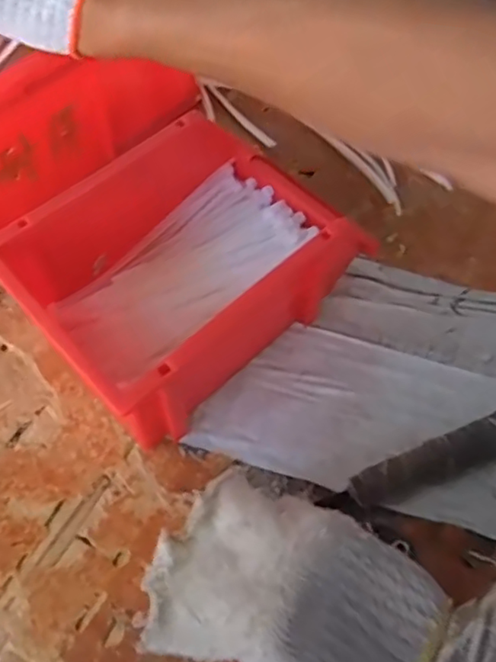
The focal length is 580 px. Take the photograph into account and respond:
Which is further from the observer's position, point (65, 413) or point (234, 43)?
point (65, 413)

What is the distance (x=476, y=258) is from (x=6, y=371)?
1.326 feet

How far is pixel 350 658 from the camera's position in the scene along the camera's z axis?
268 millimetres

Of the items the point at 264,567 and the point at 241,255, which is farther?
the point at 241,255

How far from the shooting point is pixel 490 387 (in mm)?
459

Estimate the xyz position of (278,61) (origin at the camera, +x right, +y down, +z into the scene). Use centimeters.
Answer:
(1.4, -12.7, 27.1)

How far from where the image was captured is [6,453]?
1.355 ft

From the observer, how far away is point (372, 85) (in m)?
0.25

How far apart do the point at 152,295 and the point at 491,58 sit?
0.948ft

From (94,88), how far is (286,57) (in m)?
0.26

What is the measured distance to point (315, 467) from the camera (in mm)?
420

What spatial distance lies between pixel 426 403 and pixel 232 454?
0.15m

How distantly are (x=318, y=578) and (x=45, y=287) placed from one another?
264 mm

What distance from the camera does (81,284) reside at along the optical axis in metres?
0.45

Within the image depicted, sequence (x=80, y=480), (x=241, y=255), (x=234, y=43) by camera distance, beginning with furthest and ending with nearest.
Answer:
(x=241, y=255), (x=80, y=480), (x=234, y=43)

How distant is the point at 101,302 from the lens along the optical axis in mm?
444

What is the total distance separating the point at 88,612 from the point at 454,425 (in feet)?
0.93

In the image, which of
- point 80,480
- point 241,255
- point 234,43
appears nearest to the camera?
point 234,43

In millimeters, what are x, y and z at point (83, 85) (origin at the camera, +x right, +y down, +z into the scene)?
(-134, -200, 460)

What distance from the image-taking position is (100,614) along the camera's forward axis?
14.53 inches

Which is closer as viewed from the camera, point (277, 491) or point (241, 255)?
point (277, 491)

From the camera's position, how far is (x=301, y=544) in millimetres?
293

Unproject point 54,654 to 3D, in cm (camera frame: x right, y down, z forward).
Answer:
(-11.9, 19.7, 35.7)
